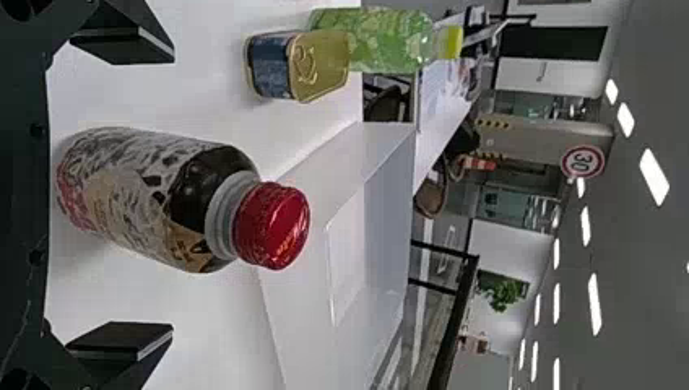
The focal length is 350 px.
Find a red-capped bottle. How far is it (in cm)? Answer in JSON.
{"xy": [163, 190], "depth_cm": 14.8}
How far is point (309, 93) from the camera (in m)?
0.308
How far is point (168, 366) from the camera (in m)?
0.286
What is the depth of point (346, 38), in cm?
34.3
